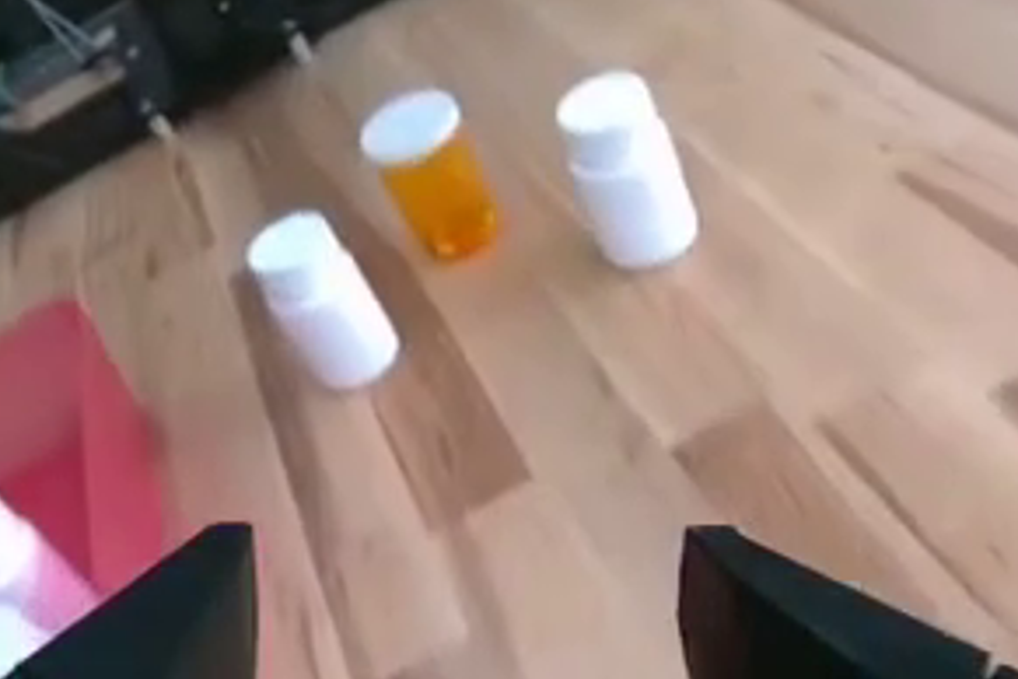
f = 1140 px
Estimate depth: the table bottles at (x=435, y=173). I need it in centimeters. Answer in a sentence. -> Relative to the camera, the table bottles at (x=435, y=173) sits at a depth of 48.9 centimeters.
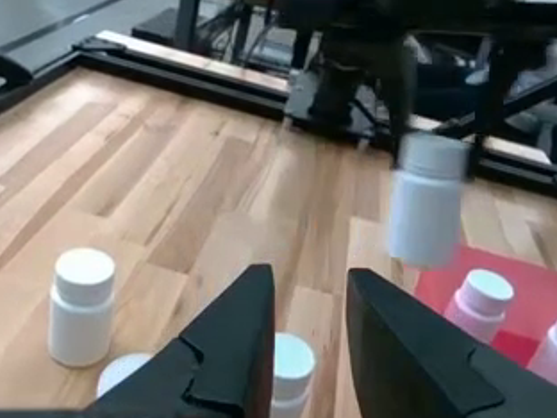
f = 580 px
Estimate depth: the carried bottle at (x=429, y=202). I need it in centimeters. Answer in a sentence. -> Relative to the camera, the carried bottle at (x=429, y=202) sits at a depth of 31.5 centimeters.
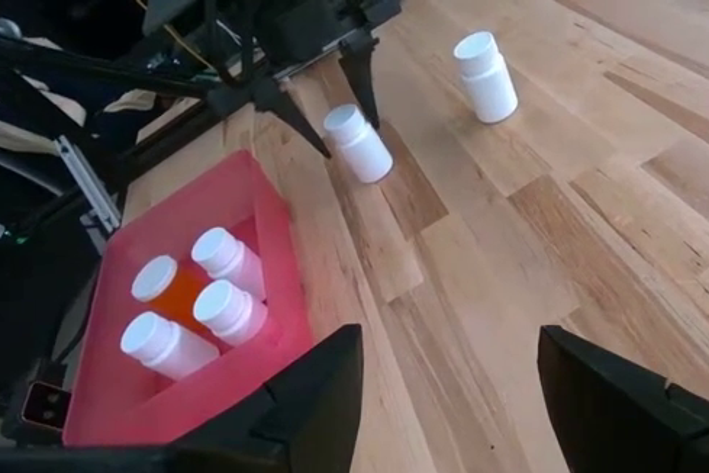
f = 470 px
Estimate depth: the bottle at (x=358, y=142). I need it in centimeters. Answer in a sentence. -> Relative to the camera, the bottle at (x=358, y=142) sits at a depth of 43.3 centimeters.
